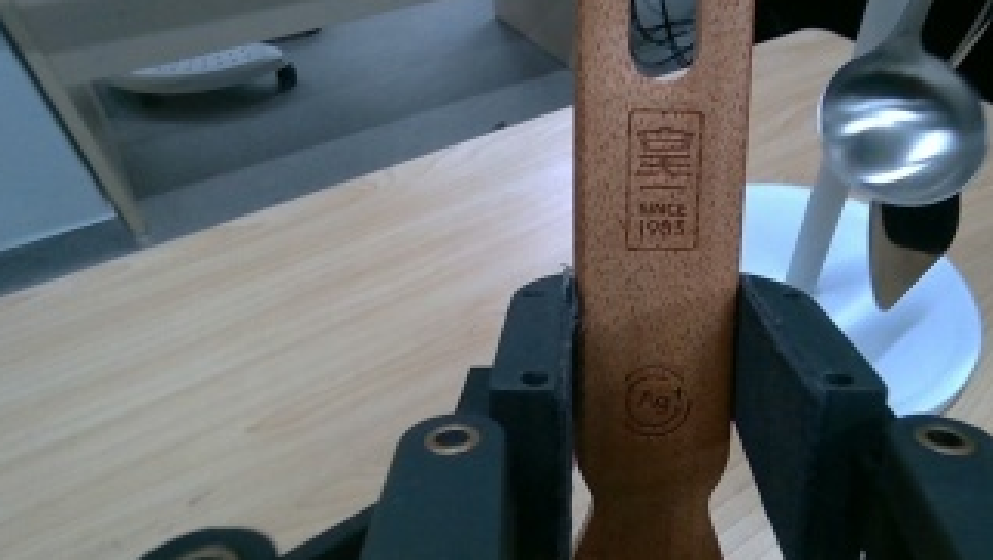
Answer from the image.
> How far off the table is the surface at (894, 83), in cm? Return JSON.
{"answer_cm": 16.9}
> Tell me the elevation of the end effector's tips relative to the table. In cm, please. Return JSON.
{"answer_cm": 20.9}
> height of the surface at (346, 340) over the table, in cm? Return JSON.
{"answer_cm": 0.0}
